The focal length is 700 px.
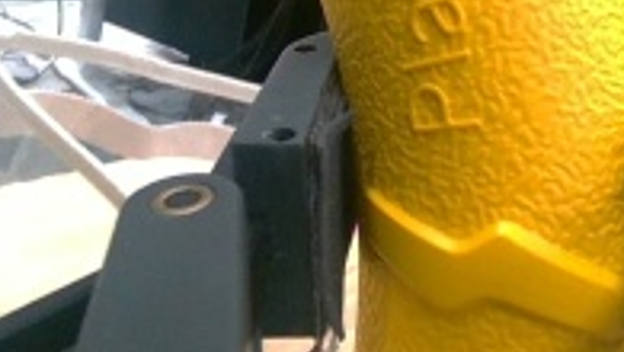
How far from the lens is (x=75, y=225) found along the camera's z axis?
1.082ft

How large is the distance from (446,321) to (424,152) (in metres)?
0.021

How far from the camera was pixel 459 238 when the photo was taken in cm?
8.3

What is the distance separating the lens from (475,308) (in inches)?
3.34

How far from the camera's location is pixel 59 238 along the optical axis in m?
0.343

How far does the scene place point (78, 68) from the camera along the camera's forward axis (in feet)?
1.222

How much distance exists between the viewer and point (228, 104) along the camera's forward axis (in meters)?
0.408

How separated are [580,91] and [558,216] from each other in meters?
0.015

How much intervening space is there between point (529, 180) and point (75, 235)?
0.285m

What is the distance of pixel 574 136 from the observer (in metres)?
0.079

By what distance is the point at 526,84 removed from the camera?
0.078 m

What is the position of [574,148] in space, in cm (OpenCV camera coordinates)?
(3.1, -0.3, 8.0)

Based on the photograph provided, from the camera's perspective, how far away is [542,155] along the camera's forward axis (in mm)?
80

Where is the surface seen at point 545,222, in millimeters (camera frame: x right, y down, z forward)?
(28, 6, 81)

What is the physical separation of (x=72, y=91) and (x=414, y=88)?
1.067 feet

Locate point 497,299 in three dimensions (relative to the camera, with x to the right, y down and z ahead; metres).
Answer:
(0.023, 0.015, 0.084)

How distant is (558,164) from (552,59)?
0.042ft
